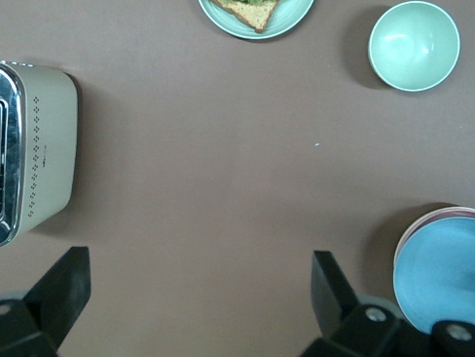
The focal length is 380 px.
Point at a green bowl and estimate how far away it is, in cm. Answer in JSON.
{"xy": [415, 36], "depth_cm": 59.6}
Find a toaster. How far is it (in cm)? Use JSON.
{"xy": [13, 109], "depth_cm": 47.7}
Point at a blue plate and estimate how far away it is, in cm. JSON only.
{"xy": [294, 6], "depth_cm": 60.9}
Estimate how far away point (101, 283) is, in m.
0.675
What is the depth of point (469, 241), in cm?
61.6
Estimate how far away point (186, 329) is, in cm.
67.3
